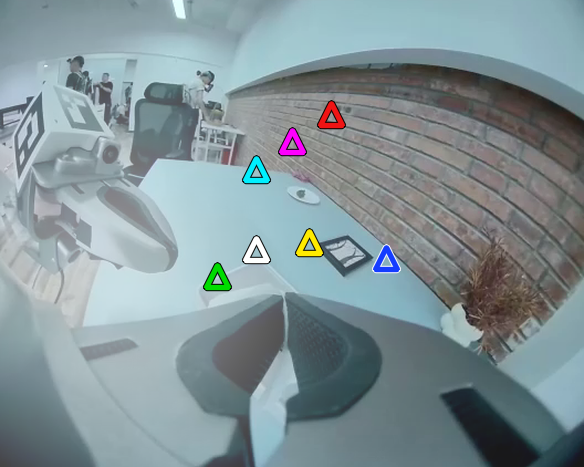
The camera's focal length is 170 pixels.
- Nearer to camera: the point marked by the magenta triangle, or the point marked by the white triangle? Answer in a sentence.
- The nearer one is the point marked by the white triangle.
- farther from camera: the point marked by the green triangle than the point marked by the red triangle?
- Nope.
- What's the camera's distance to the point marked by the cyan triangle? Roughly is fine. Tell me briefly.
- Maybe 84 cm.
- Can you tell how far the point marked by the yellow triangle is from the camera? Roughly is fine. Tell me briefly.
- 47 cm or so.
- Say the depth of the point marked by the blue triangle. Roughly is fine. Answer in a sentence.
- I'd say 54 cm.
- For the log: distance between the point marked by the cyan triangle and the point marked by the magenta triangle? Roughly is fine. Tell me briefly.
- Roughly 45 cm.
